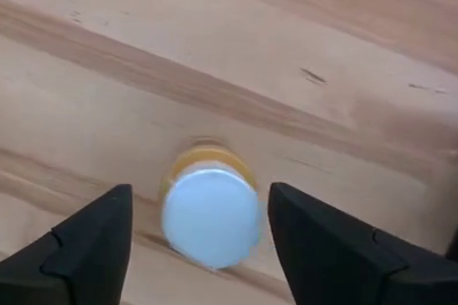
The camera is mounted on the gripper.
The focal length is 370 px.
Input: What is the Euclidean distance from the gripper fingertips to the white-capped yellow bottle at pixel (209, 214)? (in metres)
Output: 0.012
